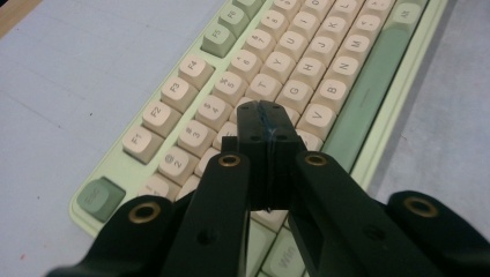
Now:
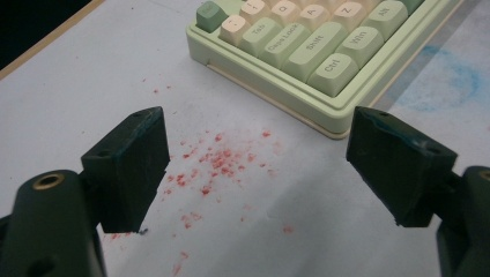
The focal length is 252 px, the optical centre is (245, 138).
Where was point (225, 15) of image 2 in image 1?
[120, 194]
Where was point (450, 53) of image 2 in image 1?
hidden
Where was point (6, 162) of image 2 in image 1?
out of view
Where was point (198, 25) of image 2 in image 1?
[86, 210]
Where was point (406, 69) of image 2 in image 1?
hidden
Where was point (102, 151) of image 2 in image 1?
on the gripper
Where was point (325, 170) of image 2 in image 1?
out of view
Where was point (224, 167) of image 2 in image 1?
out of view
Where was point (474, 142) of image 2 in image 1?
out of view
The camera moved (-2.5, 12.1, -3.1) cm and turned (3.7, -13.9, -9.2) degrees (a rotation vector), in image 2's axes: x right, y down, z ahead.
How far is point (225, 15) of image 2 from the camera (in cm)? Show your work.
In image 1: (120, 194)
Lens distortion: small
Without the rotation = (120, 194) rotated by (-3.7, 13.9, 9.2) degrees = (180, 191)
Shift in y = 191 − 15 = 176 px
Pixels from centre = 191 − 138 = 53 px
Depth = (focal length × move down − pixels from centre × move ahead) ÷ shift = (252 × 12.1 − 53 × (-3.1)) ÷ 176 = (3049.2 − (-164.3)) ÷ 176 = 3213.5 ÷ 176 = 18.3 cm
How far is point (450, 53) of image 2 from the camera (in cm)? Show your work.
In image 1: hidden, so can't triangulate
Estimated depth ≈ 14.6 cm
